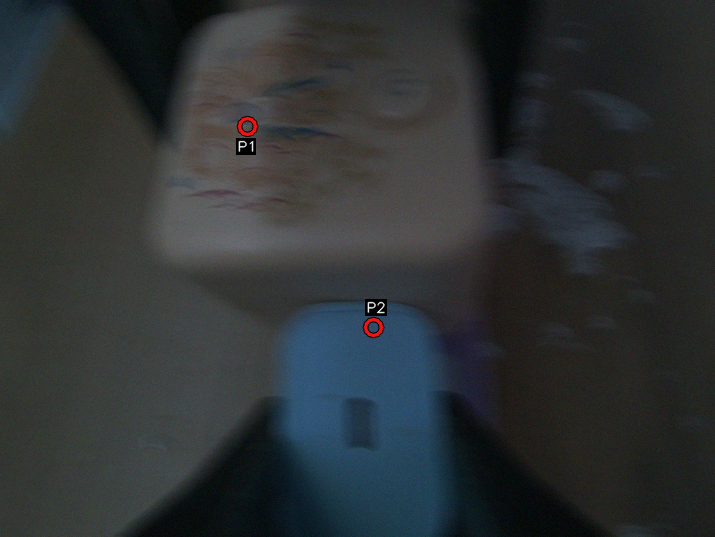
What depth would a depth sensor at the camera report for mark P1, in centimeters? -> That's 7.5 centimeters.
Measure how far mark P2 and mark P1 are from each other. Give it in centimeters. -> Straight line: 4.1 centimeters.
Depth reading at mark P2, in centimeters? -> 8.0 centimeters, roughly.
